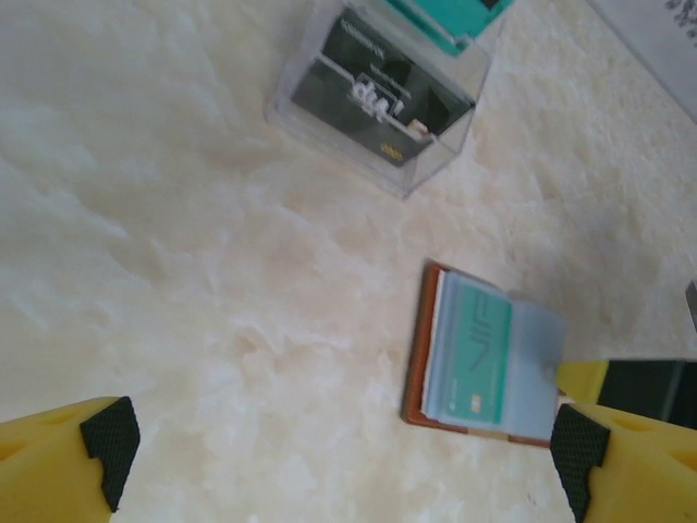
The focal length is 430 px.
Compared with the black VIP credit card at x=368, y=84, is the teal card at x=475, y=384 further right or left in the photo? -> right
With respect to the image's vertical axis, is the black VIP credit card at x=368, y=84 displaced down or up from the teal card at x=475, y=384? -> up
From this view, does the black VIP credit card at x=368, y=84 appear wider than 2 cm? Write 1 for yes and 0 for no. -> 1
